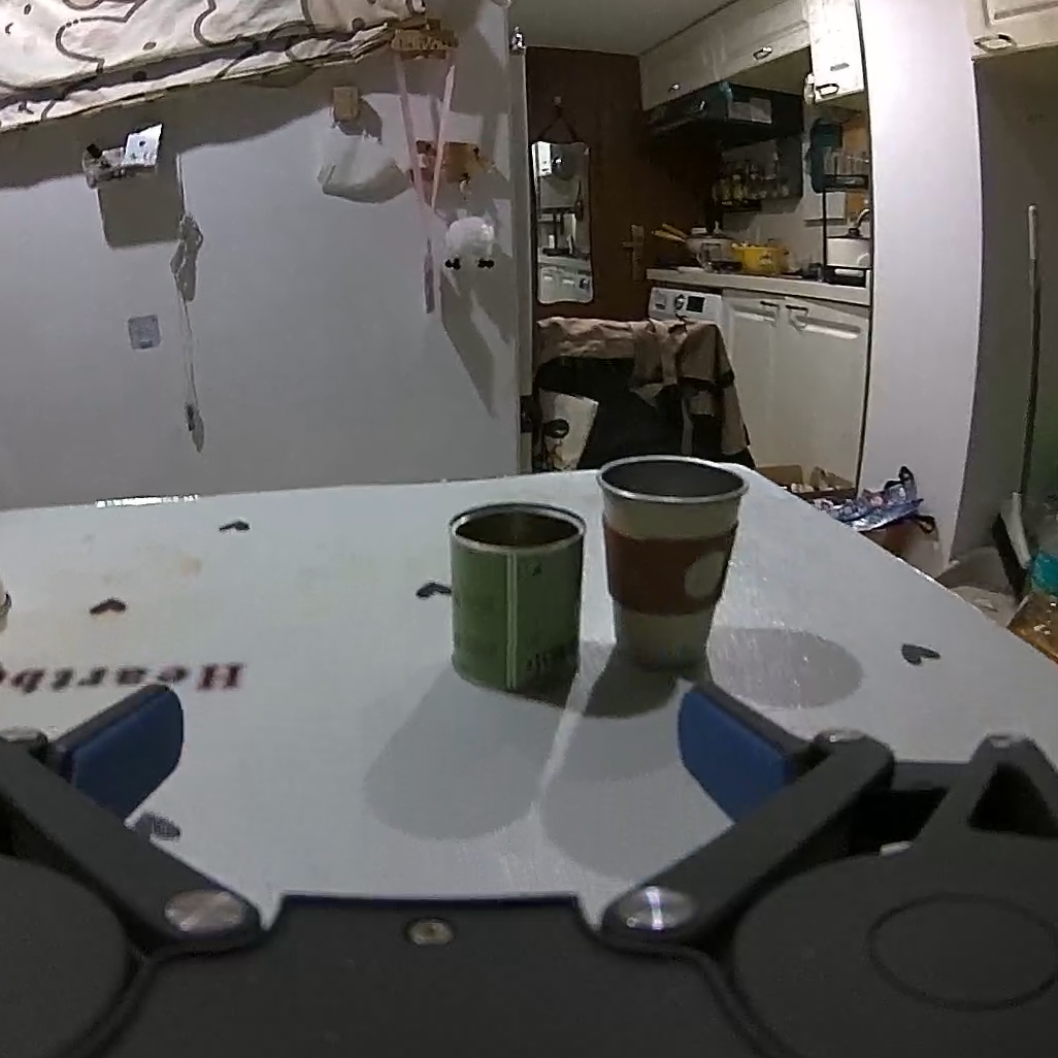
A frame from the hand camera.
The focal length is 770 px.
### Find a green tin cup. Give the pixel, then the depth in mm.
x=516, y=596, 380 millimetres

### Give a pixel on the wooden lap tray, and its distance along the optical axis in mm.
I can't see the wooden lap tray here.

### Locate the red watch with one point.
There isn't a red watch in this view.

